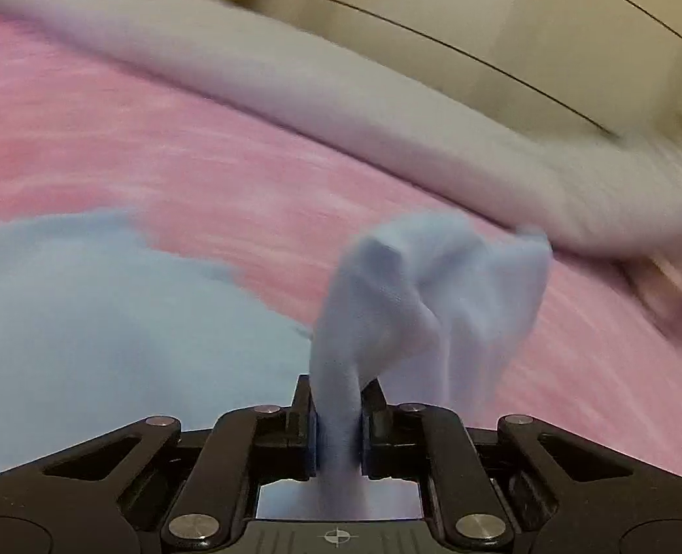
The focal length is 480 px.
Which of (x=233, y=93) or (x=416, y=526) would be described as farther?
(x=233, y=93)

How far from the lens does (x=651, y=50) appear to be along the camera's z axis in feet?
5.200

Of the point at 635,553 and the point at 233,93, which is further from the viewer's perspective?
the point at 233,93

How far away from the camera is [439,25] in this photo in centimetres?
178.1

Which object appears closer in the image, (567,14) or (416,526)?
(416,526)

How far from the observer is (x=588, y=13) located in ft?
5.328

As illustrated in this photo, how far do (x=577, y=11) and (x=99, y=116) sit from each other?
6.317ft

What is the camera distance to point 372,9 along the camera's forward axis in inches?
70.54

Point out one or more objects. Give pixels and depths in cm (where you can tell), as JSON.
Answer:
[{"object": "light blue garment", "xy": [430, 300]}, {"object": "pink blanket", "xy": [77, 143], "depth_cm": 41.3}]

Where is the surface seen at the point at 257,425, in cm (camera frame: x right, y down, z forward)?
(-1.6, 2.9, 9.2)

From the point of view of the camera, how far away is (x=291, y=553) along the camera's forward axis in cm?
5.5

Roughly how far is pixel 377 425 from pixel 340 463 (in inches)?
0.72

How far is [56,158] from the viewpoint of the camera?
376 millimetres

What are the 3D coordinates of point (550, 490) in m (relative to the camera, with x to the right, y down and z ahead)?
(0.032, 0.032, 0.065)

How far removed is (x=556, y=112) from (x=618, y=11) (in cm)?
54.6

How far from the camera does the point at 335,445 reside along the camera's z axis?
4.31 inches

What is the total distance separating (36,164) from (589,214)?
2.345 ft

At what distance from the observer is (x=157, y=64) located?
666mm
